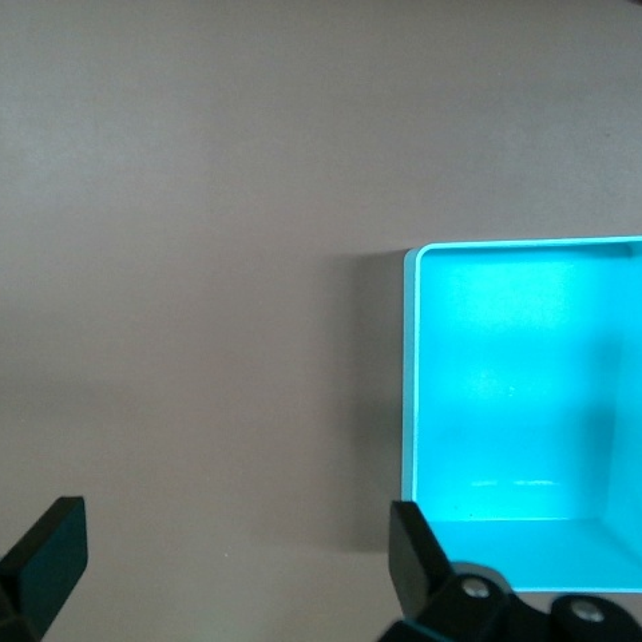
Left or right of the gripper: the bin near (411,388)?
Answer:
Right.
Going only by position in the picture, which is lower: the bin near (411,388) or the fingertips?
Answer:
The fingertips.
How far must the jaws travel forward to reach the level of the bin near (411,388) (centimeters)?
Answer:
30.0 cm.
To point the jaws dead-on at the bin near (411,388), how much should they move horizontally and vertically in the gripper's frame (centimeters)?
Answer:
13.4 cm to the right, 3.4 cm down.
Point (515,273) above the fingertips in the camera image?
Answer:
Yes.
